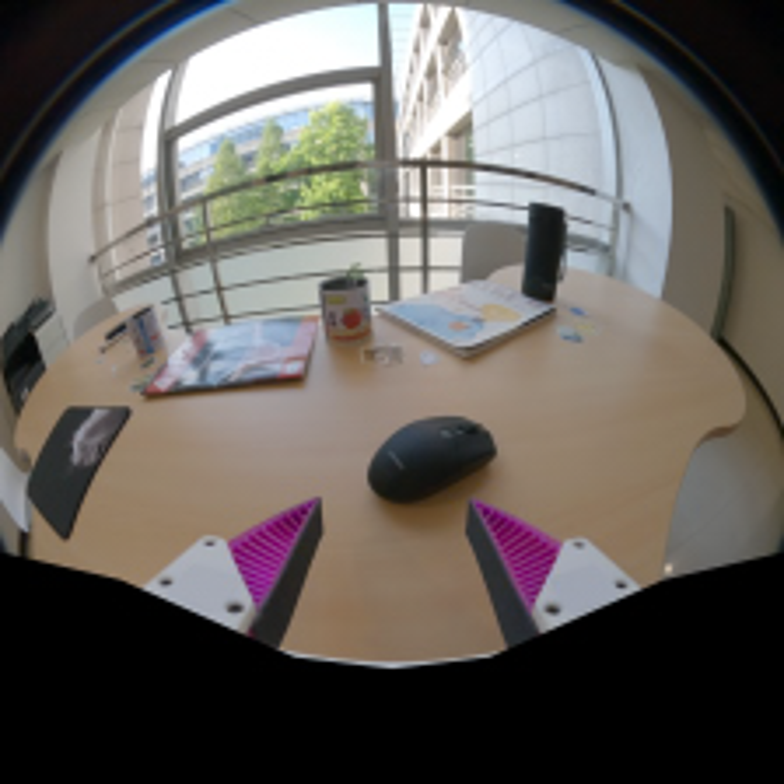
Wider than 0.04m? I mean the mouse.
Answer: Yes.
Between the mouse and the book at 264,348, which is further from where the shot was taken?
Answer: The book lies farther out.
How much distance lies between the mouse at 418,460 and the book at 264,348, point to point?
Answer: Around 0.320m.
